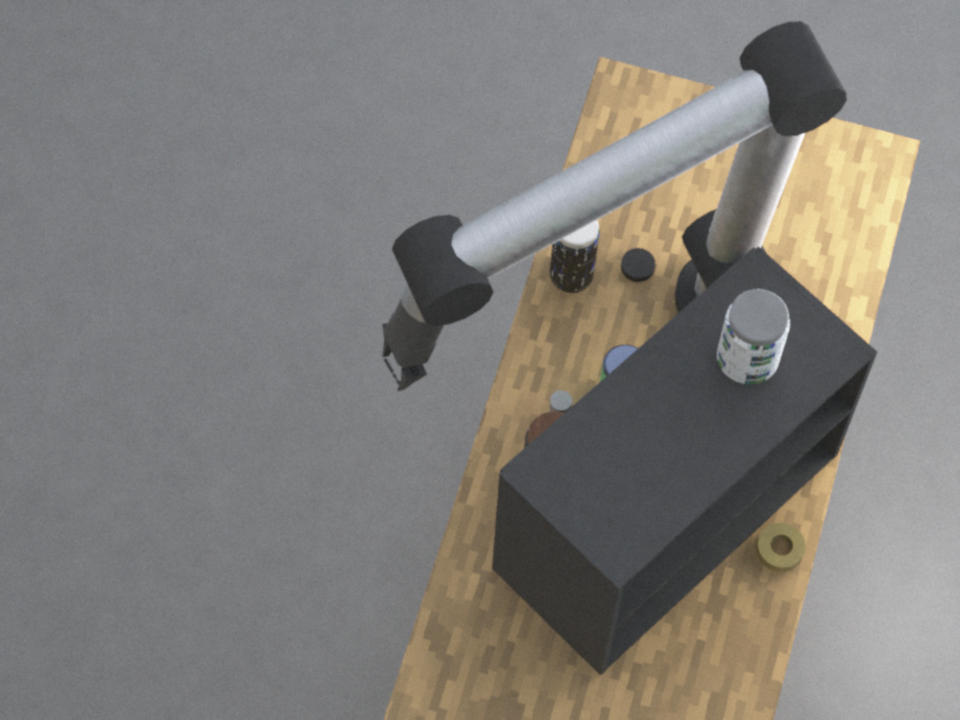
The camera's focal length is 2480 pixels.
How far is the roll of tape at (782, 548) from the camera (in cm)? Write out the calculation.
Actual size ~ 6.7 cm
Edges: (758, 540), (803, 555)
Size in pixels = sqrt((803 - 758)**2 + (555 - 540)**2) = 47 px
Depth = focal length * actual size / size in pixels = 2480 * 6.7 / 47 = 353.5 cm
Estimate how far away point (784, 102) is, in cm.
310.7
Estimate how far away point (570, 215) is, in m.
3.183
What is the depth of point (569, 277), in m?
3.635
